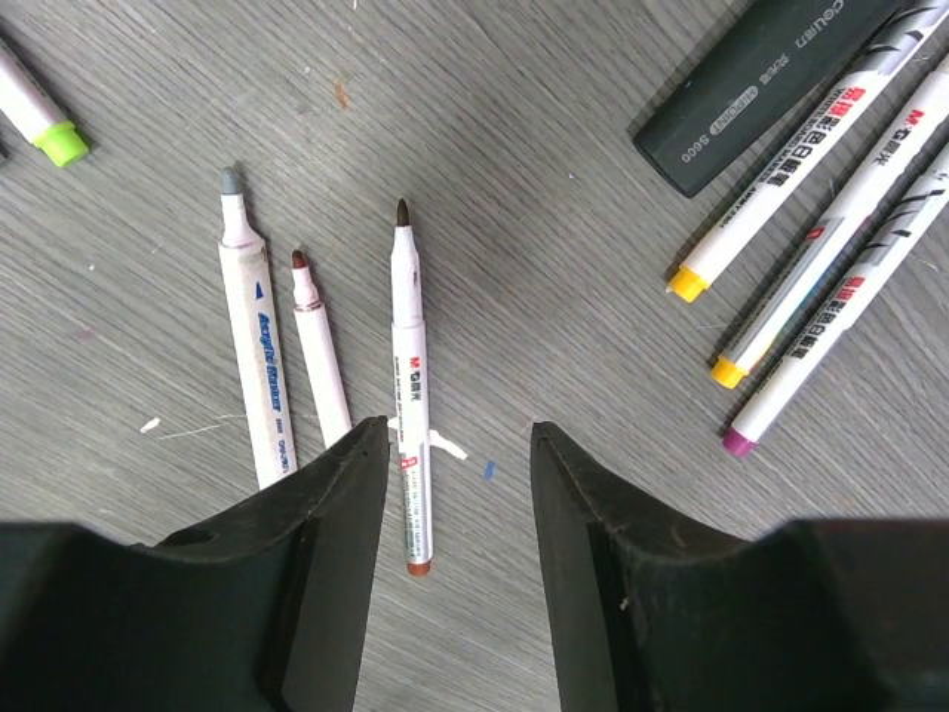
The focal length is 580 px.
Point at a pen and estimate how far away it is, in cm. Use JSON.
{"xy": [924, 200], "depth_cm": 16.4}
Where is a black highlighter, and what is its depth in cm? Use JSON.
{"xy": [786, 45], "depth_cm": 13.9}
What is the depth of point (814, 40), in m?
0.139
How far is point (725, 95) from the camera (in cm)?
14.5
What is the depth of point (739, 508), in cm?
22.1
